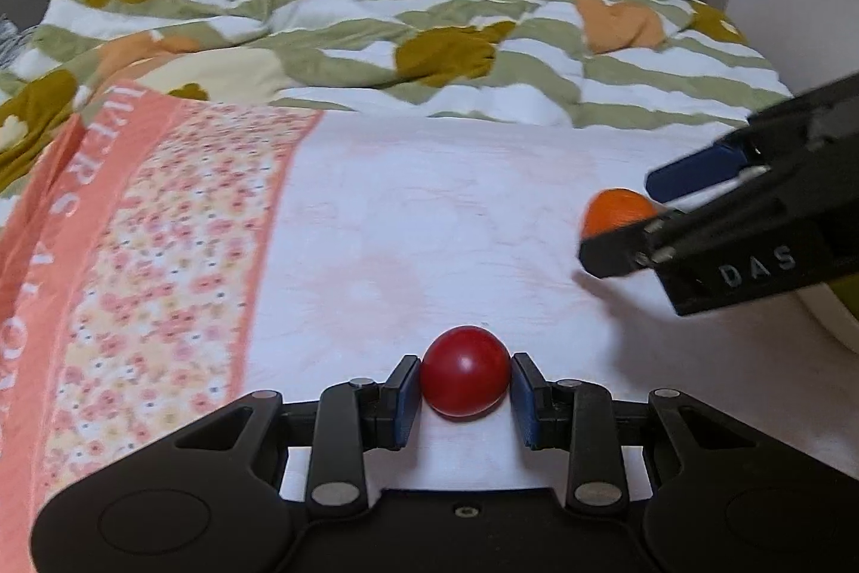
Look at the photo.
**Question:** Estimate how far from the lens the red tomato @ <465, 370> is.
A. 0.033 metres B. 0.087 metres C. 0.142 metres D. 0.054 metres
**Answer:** C.

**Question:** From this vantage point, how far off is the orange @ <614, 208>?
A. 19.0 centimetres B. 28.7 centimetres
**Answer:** A.

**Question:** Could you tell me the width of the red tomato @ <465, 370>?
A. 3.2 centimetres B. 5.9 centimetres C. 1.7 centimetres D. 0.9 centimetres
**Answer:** A.

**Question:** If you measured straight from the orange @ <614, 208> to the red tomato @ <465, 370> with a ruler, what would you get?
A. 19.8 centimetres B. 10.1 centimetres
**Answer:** B.

